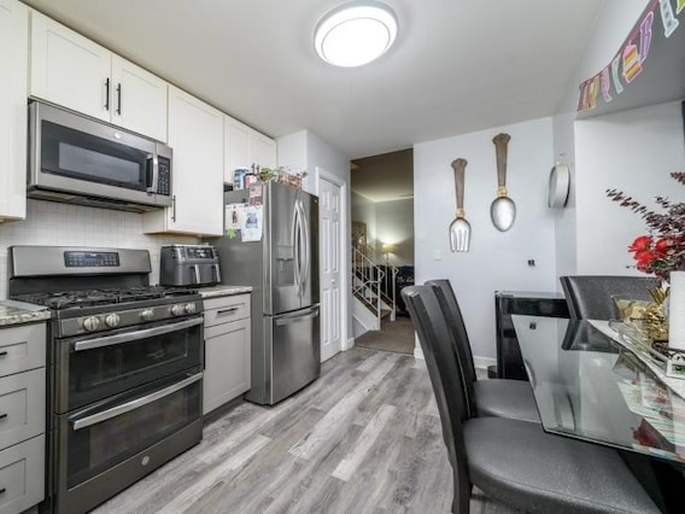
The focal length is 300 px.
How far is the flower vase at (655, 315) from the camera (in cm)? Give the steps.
Opposite edges: (656, 288), (654, 343)
True size: about 19.2 cm
Apparent size = sqrt((656 - 654)^2 + (343 - 288)^2) = 55 px
Distance = focal length * true size / apparent size = 300 * 19.2 / 55 = 104.7 cm
